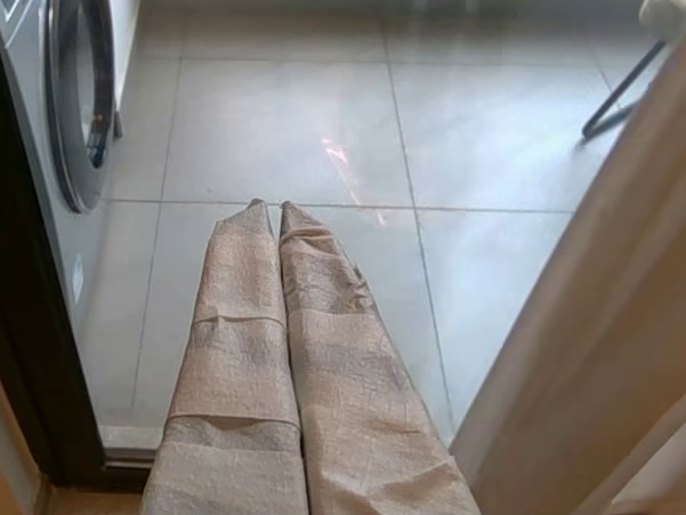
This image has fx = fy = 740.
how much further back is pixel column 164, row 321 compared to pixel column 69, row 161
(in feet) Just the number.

1.1

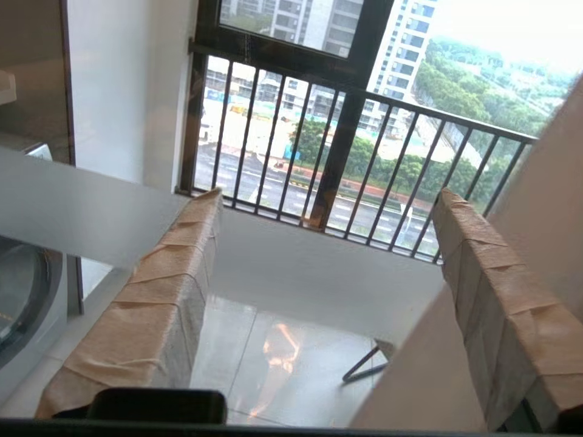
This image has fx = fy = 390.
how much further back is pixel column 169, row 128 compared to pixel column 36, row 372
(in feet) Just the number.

1.2

